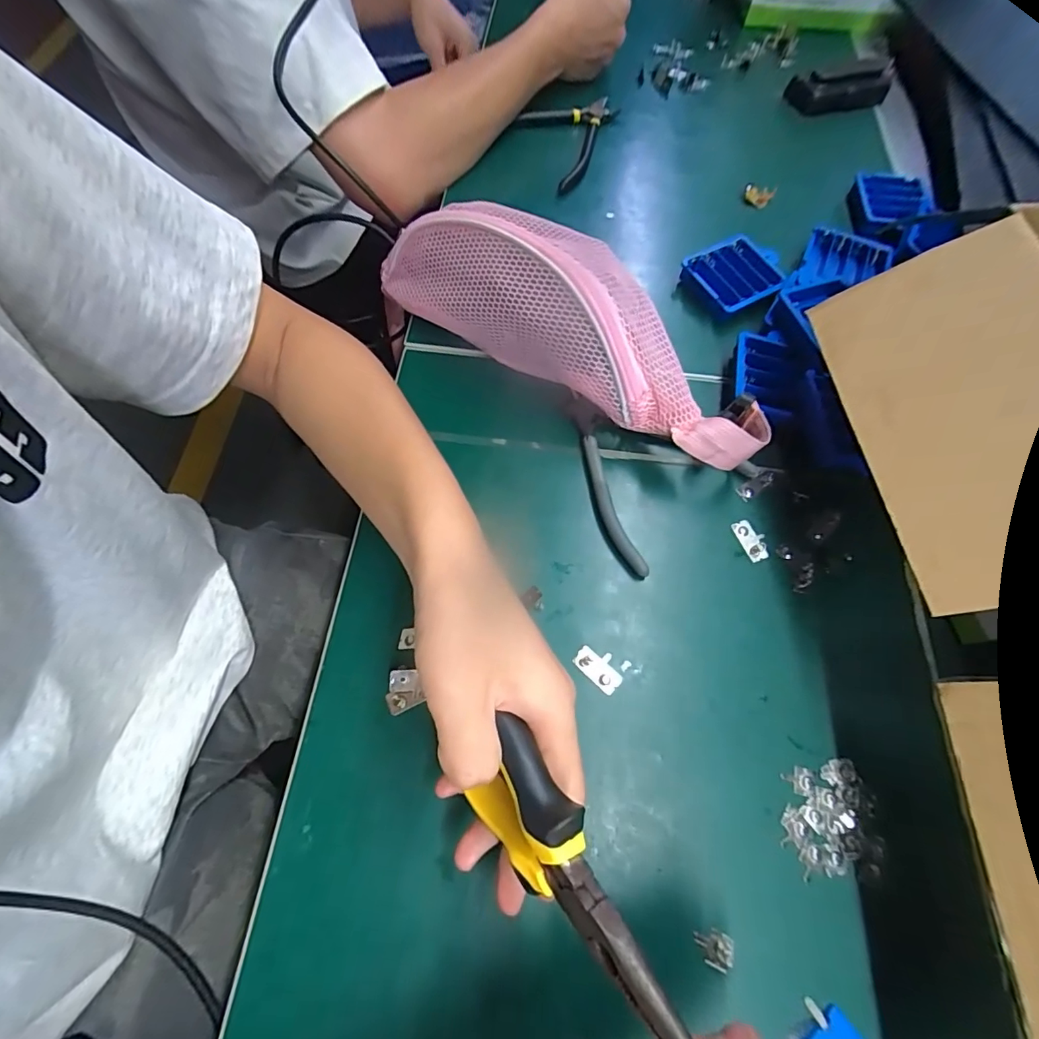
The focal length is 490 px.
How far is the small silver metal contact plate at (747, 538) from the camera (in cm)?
32.8
